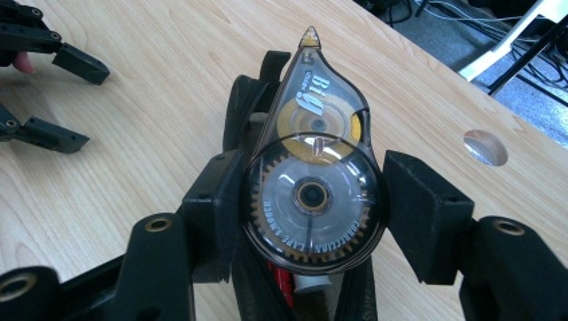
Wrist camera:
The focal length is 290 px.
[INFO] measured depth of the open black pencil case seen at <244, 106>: 200 mm
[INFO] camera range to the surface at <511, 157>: 314 mm
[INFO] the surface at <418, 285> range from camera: 225 mm
